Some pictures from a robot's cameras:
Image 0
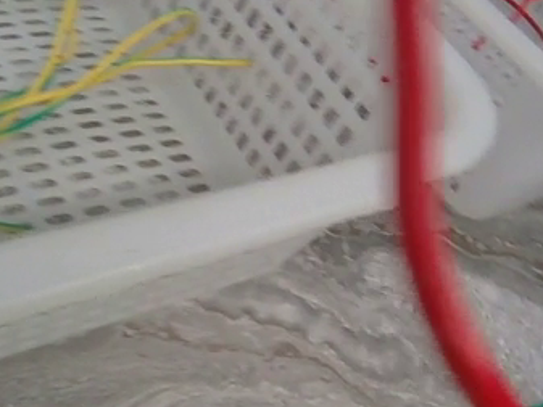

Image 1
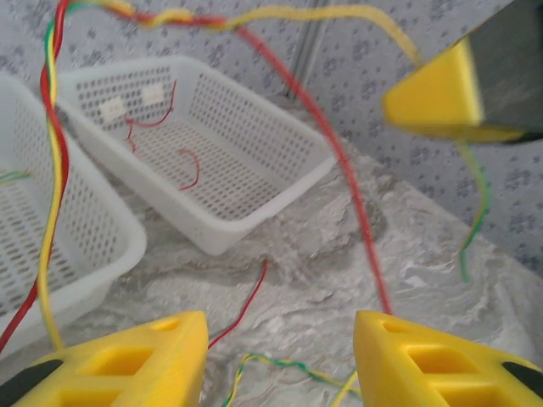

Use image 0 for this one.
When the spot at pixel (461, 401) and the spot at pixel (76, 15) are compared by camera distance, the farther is the spot at pixel (76, 15).
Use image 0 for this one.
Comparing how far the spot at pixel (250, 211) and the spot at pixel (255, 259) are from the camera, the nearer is the spot at pixel (250, 211).
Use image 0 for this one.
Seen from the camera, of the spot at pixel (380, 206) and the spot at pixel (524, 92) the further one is the spot at pixel (524, 92).
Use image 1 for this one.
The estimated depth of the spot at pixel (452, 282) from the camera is 0.508 m.
